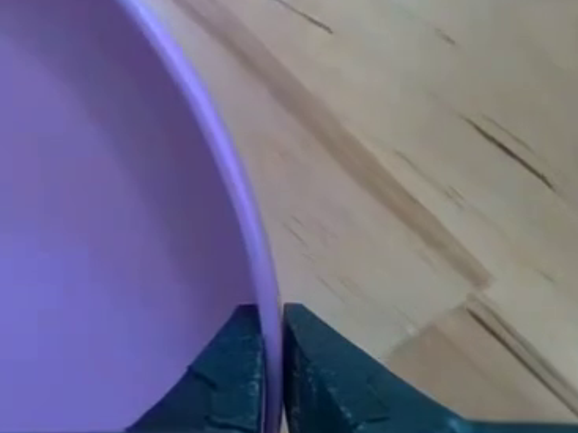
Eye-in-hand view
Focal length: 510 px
1. I want to know how far the spot at pixel 287,159 is from the camera. In inches, please. Format: JSON
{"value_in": 4.4}
2. What distance is there between the spot at pixel 460,364 and the spot at pixel 334,180? In inches, please. Format: JSON
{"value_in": 1.8}
3. Judging from the image, how far is the spot at pixel 287,159 from the spot at pixel 222,3? In inches, please. Format: JSON
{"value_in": 1.4}
4. What's the z-distance of the spot at pixel 334,180 from the camera? In inches, please. Format: JSON
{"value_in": 4.3}
5. Checking: how far is the spot at pixel 402,315 from the spot at pixel 564,285? In inches, please. Format: JSON
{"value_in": 1.2}
